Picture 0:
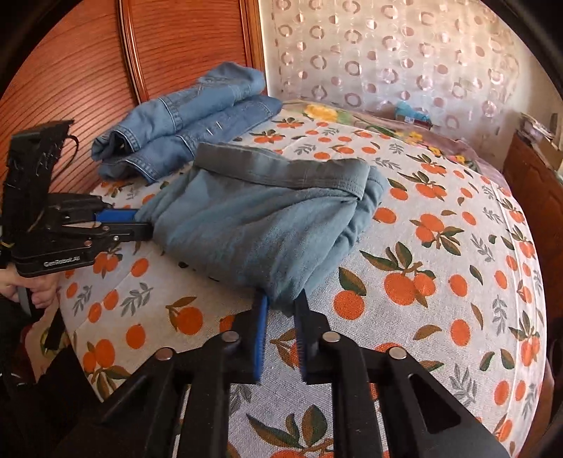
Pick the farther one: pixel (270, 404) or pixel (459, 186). pixel (459, 186)
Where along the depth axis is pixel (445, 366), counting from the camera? 95 millimeters
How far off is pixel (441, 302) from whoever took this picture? 125 millimeters
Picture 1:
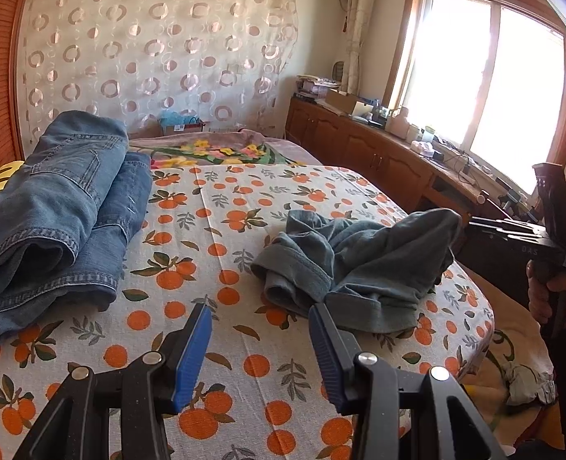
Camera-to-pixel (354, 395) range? 62 millimeters
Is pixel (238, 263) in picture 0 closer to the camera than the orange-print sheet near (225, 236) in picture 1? yep
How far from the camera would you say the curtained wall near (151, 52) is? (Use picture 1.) 1323 millimeters
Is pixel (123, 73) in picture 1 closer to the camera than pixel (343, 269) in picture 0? nope
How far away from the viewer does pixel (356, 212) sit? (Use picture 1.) 415 millimeters
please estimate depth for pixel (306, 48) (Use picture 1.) 1863 millimeters
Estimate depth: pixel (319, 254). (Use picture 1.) 261 millimeters
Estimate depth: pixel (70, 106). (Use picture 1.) 1195 millimeters
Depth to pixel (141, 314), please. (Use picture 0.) 130 millimeters
